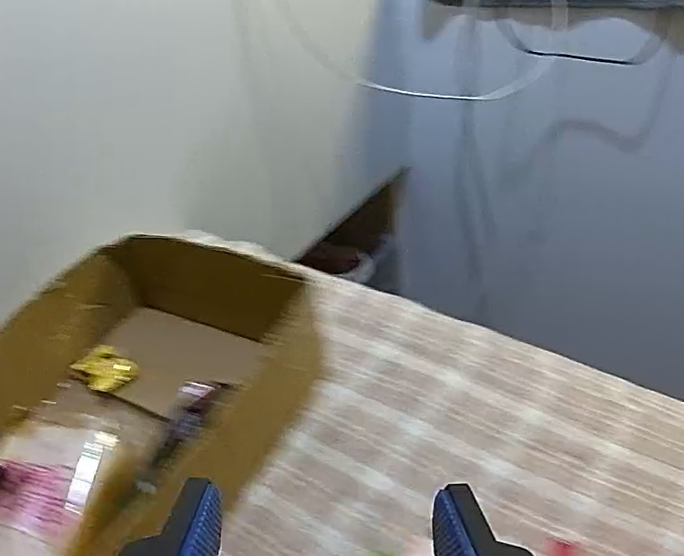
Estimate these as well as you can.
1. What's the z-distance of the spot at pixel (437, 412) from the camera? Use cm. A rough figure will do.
approx. 29 centimeters
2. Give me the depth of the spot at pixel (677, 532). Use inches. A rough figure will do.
approx. 8 inches
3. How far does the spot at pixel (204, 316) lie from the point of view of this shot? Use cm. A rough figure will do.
approx. 36 centimeters
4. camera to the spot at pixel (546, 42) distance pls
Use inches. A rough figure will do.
approx. 23 inches
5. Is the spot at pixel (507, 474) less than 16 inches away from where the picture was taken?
yes
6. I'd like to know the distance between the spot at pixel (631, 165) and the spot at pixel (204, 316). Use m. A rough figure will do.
approx. 0.53 meters
